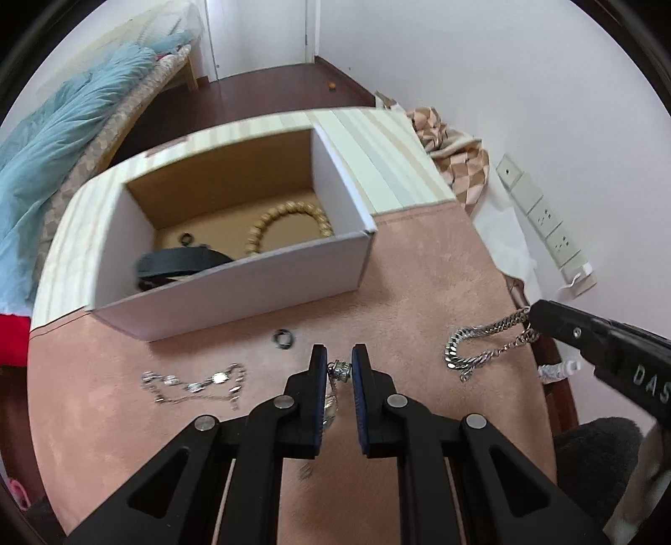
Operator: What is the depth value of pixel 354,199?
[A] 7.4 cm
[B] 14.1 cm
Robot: [B] 14.1 cm
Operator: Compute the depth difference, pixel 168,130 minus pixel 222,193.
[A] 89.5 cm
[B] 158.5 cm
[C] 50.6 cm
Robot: [A] 89.5 cm
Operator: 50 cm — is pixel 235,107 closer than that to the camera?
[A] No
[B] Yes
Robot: [A] No
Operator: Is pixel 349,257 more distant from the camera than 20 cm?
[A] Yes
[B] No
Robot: [B] No
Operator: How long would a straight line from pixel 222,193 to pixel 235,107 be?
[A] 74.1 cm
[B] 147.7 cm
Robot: [B] 147.7 cm
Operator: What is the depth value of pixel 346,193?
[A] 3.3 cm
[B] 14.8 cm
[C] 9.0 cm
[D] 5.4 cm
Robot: [B] 14.8 cm
